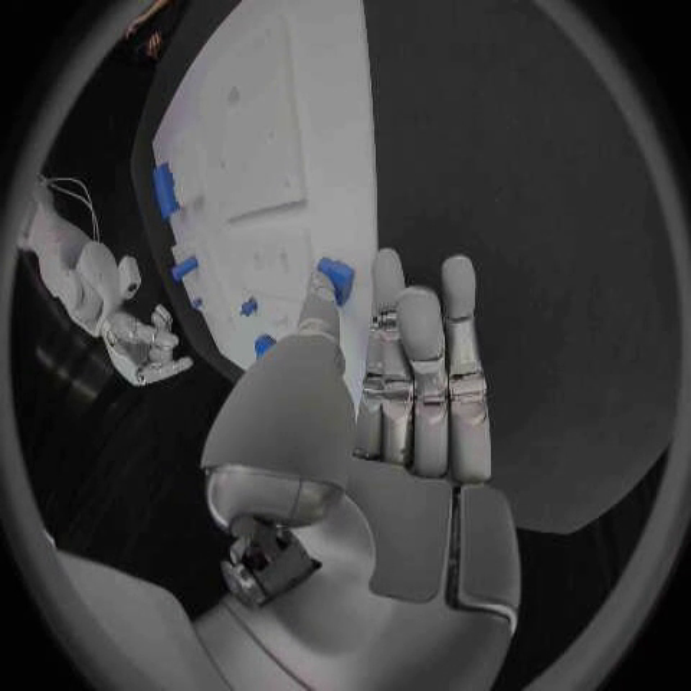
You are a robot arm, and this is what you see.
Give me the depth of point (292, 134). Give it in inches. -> 3.5 inches
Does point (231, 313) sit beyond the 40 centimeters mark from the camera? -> no
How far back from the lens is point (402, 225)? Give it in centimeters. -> 10.4 centimeters
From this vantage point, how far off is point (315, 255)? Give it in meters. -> 0.138 meters
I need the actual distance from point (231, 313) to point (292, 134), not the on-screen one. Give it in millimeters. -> 223 millimeters
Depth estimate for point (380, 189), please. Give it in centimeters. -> 9.8 centimeters
